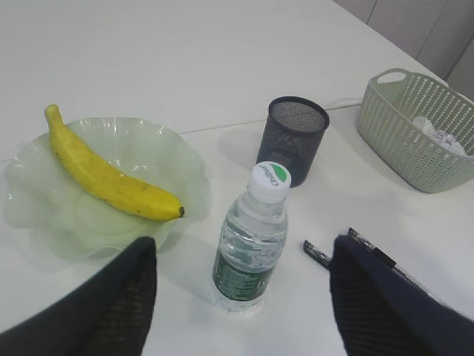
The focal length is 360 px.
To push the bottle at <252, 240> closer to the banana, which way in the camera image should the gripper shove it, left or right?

left

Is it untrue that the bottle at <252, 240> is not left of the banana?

no

